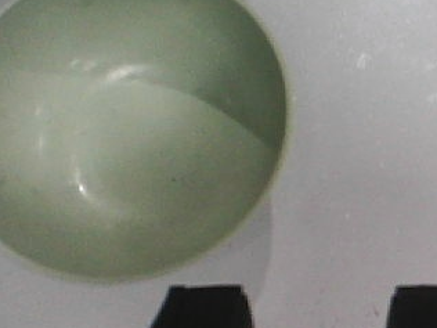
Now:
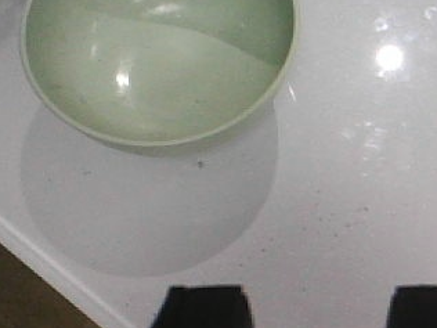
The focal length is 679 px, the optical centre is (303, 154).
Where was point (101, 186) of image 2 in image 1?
[65, 286]
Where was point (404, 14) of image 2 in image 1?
[423, 51]
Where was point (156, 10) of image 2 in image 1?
[121, 64]
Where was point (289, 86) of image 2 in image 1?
[285, 152]
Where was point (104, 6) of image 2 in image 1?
[54, 70]
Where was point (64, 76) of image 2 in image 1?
[9, 167]
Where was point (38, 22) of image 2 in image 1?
out of view
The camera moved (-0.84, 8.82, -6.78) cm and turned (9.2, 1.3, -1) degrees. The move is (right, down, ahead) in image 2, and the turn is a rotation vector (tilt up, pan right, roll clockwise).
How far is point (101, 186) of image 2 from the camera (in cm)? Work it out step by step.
In image 1: (65, 286)
Lens distortion: small
Corrected for the turn = (65, 286) rotated by (-9.2, -1.3, 1) degrees = (33, 401)
Shift in y = 401 - 186 = 215 px
Pixels from centre = 401 - 154 = 247 px
Depth = (focal length * move down - pixels from centre * move ahead) / shift = (679 * 8.82 - 247 * (-6.78)) / 215 = (5988.78 - (-1674.66)) / 215 = 7663.44 / 215 = 35.6 cm
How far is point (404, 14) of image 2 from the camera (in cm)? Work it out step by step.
In image 1: (423, 51)
Lens distortion: small
Corrected for the turn = (423, 51) rotated by (-9.2, -1.3, 1) degrees = (407, 163)
Shift in y = 163 - 14 = 149 px
Pixels from centre = 163 - 154 = 9 px
Depth = (focal length * move down - pixels from centre * move ahead) / shift = (679 * 8.82 - 9 * (-6.78)) / 149 = (5988.78 - (-61.02)) / 149 = 6049.8 / 149 = 40.6 cm
